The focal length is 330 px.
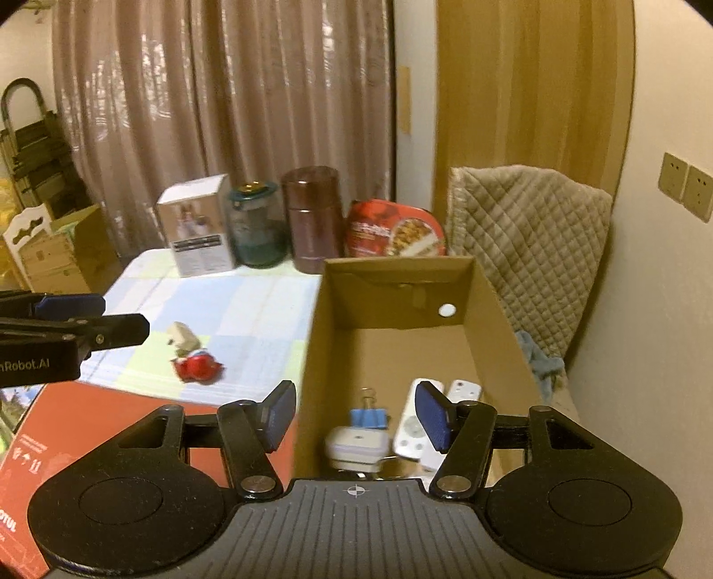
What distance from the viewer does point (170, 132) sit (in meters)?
1.272

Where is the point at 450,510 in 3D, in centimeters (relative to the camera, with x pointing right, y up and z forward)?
(1.6, -3.5, 4.9)

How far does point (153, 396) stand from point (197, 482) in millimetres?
480

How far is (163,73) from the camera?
1.074 m

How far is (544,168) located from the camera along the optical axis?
0.608m

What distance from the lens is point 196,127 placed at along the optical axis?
1.247m

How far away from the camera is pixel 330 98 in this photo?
1.188 meters

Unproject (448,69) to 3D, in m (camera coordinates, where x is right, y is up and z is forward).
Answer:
(0.177, 0.458, 0.500)

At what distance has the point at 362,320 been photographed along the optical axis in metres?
0.514

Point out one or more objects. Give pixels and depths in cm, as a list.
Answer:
- red flat box [84,427]: 36.9 cm
- quilted chair [534,249]: 66.5 cm
- blue binder clip [369,418]: 38.3 cm
- open cardboard box [392,271]: 45.5 cm
- red toy [198,367]: 43.0 cm

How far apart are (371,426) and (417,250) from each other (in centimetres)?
34.6

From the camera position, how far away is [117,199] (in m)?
1.470

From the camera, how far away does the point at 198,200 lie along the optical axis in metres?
0.568

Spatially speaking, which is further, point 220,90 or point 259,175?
point 259,175

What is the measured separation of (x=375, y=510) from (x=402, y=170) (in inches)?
51.20

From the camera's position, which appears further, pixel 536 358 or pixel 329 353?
pixel 536 358

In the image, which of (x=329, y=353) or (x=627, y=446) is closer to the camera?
(x=329, y=353)

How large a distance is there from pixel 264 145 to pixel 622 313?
1540mm
